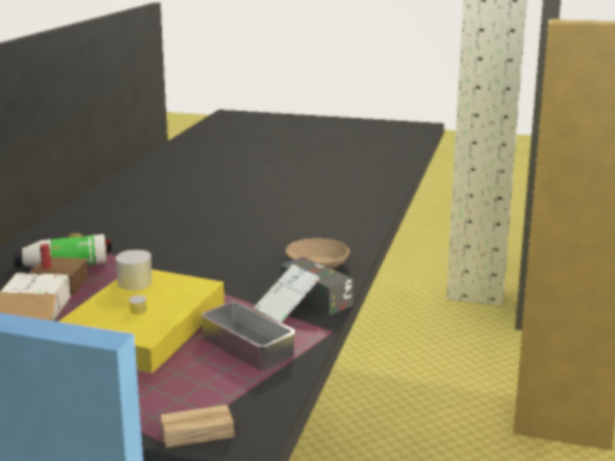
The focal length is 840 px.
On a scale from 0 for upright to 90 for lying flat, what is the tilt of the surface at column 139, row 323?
90°.

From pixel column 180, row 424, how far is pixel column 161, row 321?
201 millimeters.

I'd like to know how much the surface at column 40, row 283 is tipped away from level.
0°.

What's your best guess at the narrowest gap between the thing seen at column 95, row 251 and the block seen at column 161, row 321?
88 millimeters.

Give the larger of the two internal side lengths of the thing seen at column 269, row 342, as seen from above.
113 millimeters.

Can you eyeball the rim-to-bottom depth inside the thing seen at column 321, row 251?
21 millimeters.

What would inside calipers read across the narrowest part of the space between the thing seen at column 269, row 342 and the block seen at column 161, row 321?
15 millimeters.

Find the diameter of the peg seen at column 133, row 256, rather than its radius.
47 millimeters.

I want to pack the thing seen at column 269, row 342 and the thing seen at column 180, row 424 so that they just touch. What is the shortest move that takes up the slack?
104 millimeters.

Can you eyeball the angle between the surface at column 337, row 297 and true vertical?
0°.

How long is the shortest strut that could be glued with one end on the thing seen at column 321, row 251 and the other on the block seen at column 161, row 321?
139 millimeters.

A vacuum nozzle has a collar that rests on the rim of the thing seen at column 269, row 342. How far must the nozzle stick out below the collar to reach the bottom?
29 millimeters.

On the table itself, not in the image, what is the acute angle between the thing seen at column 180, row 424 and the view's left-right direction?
17°.

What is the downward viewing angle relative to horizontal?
22°.

